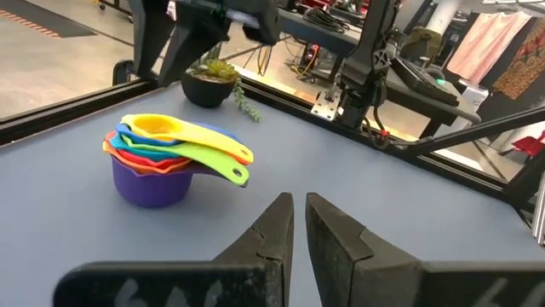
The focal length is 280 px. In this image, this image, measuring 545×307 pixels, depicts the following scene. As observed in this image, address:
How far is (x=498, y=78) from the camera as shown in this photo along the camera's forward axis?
378.7cm

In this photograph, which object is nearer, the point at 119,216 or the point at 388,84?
the point at 119,216

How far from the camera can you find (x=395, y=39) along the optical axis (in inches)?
19.13

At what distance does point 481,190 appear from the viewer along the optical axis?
55.3 cm

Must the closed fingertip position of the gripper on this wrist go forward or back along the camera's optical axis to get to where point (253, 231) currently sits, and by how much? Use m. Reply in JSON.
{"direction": "back", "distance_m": 0.037}

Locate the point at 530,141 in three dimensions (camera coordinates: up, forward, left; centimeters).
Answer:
(17.8, 340.3, -318.8)

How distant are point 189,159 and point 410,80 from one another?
0.871 meters

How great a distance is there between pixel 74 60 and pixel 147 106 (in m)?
2.743

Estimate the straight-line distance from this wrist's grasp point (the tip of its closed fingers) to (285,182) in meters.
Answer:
0.285

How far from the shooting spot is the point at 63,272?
0.701 feet

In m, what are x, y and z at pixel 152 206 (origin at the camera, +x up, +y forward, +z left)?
(-0.053, 0.288, 0.128)

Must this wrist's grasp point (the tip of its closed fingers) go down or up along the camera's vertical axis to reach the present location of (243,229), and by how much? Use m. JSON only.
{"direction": "down", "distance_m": 0.061}

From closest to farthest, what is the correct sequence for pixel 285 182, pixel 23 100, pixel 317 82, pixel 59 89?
pixel 285 182, pixel 23 100, pixel 59 89, pixel 317 82

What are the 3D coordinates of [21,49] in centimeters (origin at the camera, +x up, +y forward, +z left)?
(94.0, 240.3, 222.2)

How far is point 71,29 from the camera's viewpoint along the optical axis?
3.100 meters

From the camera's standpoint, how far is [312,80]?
11.859 feet

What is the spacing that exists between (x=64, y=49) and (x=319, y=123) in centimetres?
309.4

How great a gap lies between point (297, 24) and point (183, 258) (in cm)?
91.5

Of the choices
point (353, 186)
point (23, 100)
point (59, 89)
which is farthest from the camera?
point (59, 89)

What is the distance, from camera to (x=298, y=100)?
0.639 metres

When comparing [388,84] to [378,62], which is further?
[388,84]

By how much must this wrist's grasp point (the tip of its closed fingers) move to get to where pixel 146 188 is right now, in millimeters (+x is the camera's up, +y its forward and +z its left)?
(-12, 158, 135)

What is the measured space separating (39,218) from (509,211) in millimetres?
721

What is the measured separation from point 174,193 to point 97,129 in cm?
17.2

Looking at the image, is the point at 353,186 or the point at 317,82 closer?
the point at 353,186

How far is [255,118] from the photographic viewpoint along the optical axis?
1.719ft

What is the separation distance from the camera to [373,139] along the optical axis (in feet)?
1.855
